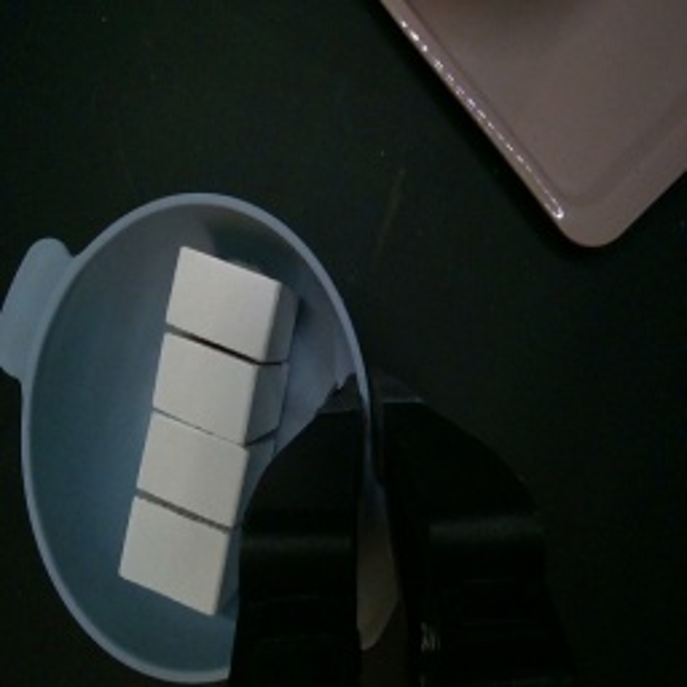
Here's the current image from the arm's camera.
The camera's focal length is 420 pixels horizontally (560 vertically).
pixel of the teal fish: Not in view.
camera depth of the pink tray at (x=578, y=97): 158 mm.
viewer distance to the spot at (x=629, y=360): 156 mm.
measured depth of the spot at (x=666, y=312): 155 mm.
